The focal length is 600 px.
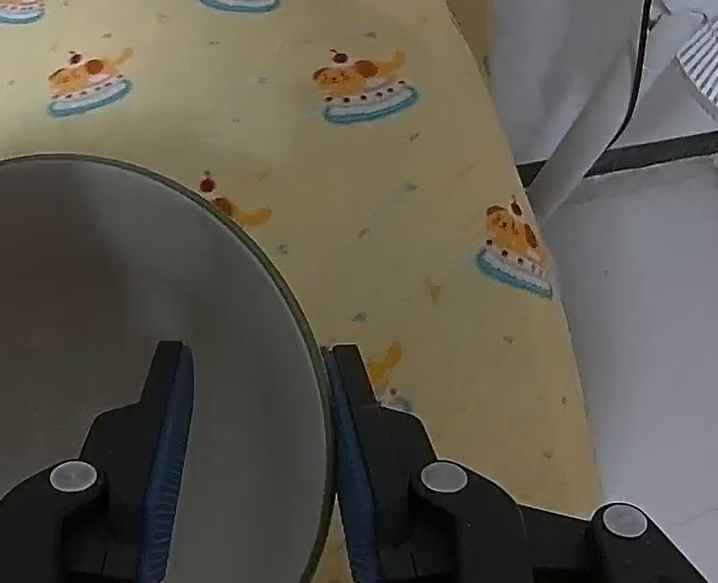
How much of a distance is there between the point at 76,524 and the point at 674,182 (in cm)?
118.5

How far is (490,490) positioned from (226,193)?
159 mm

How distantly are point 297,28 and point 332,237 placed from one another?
9.5cm

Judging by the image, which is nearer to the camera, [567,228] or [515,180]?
[515,180]

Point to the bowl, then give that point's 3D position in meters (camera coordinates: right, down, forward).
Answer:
[62,323], at (-0.075, 0.010, 0.141)

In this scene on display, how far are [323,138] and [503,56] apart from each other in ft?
1.547

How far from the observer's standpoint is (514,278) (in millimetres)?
206

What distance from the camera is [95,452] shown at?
0.083 m

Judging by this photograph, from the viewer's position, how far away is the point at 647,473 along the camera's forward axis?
89.0 centimetres

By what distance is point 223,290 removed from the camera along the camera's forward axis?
0.398ft

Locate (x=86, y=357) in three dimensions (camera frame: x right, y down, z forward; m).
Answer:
(-0.070, 0.019, 0.145)

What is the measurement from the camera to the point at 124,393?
146 mm

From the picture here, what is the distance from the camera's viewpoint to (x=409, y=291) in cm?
20.3

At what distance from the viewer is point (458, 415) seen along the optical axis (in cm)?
19.2

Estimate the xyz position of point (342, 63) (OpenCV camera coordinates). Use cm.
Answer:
(-0.5, -9.1, 22.9)

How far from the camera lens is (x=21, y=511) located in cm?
6.7

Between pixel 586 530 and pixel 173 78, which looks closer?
pixel 586 530
